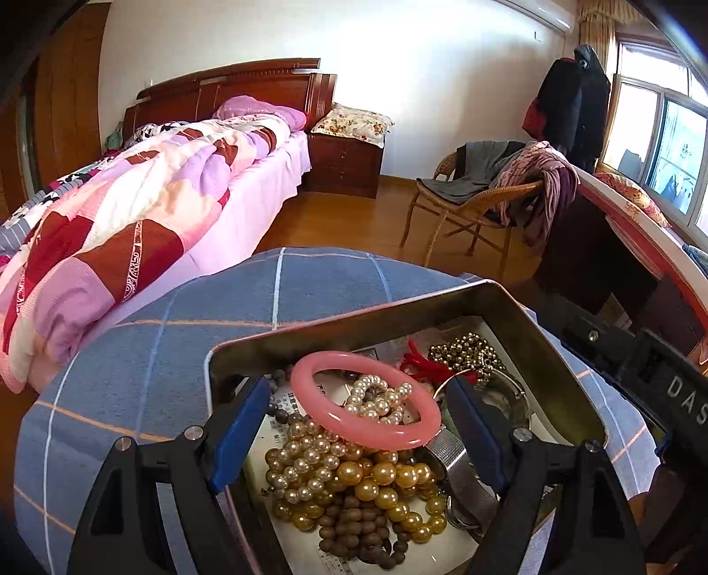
What distance separates the wicker chair at pixel (478,199) from the camera? Reply in plain English. Answer: Looks like 822 millimetres.
From where this photo was taken, how far away is the bed at pixel (132,212)? Reply in plain English. Answer: I'd estimate 445 millimetres.
How far is it from the bed at pixel (132,212) over to the blue checked cloth at pixel (146,354)? Reply in plain English. Answer: Straight line: 537 millimetres.
Estimate how far from the lens the open metal tin at pixel (519,312) is. Reply in plain English. Answer: 164 millimetres.
